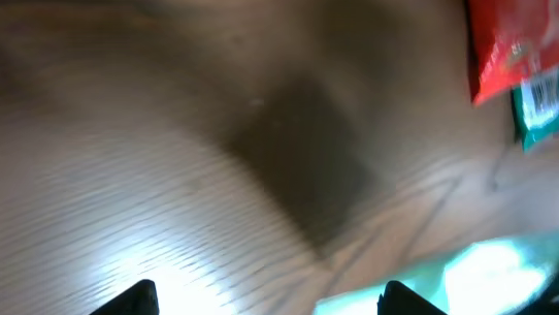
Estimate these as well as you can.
Question: How far is the red snack bag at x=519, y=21 from my fingertips, in mm? Format: JSON
Answer: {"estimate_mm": 308}

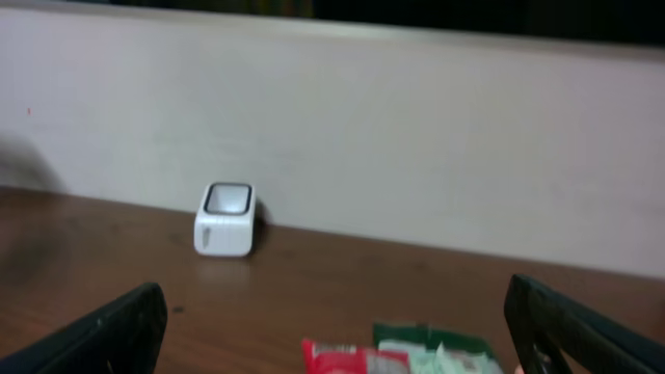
Question: How far is the red snack bag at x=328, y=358 from my fingertips, in mm? Format: JSON
Answer: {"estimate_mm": 253}

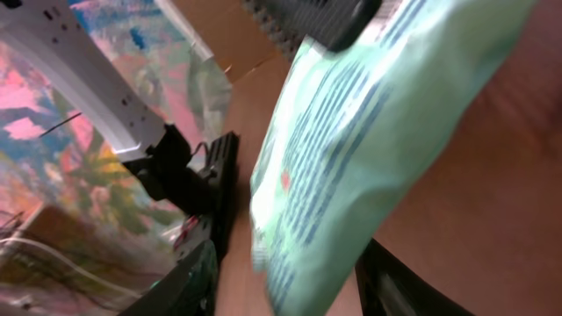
Question: How far is the pale green packet from my fingertips, in mm? Format: JSON
Answer: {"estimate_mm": 65}

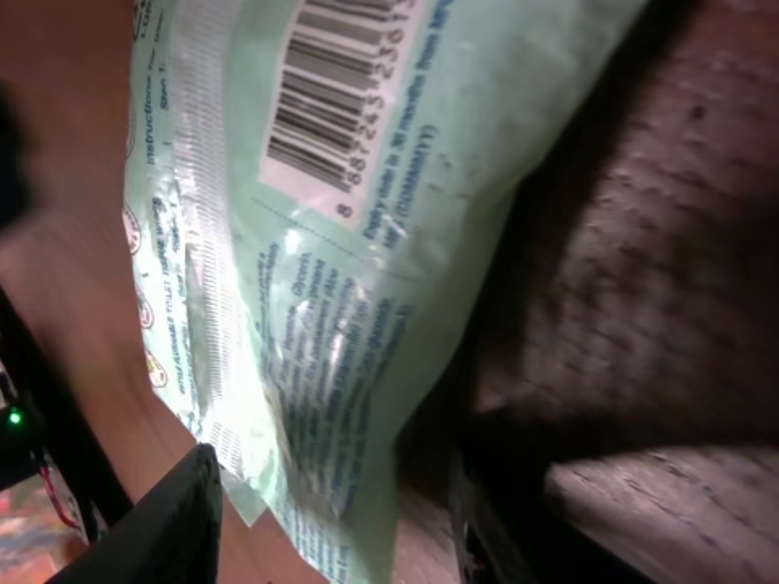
Question: How far is the pale green packet from my fingertips, in mm? Format: JSON
Answer: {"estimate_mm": 63}

